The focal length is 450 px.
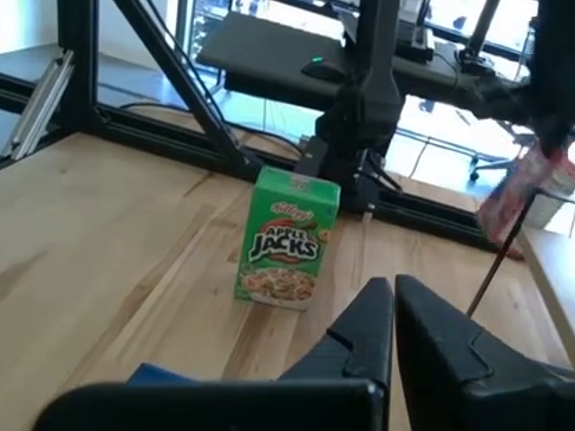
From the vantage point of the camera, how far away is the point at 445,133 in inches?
130.63

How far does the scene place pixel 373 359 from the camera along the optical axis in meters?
0.06

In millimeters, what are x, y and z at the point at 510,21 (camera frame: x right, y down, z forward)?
(1646, -1441, 3104)

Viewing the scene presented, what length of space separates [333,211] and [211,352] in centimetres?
15.3

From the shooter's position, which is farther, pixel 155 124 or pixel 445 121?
pixel 445 121

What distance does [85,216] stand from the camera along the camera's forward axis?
0.50 metres

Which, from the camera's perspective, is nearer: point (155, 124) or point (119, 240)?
point (119, 240)

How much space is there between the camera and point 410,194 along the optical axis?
0.67 meters

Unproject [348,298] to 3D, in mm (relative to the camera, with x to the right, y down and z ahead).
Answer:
(65, 88, 470)

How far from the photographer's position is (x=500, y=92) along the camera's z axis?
0.40m

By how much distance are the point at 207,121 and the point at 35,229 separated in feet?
0.80

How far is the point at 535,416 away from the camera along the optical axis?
0.04 m

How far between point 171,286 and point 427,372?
1.275 ft

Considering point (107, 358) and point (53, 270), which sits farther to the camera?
point (53, 270)

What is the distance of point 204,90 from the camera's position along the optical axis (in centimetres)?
63.8

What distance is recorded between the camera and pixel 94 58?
0.62 m

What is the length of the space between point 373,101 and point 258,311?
0.29 meters

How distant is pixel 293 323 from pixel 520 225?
223 mm

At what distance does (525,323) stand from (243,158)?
0.42 metres

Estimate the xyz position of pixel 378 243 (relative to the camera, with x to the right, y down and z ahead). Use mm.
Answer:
(120, 36, 574)

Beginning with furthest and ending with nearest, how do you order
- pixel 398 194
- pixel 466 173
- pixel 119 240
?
1. pixel 466 173
2. pixel 398 194
3. pixel 119 240

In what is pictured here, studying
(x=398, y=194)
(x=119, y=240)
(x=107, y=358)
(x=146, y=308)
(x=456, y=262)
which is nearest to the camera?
(x=107, y=358)

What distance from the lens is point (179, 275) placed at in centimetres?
45.2
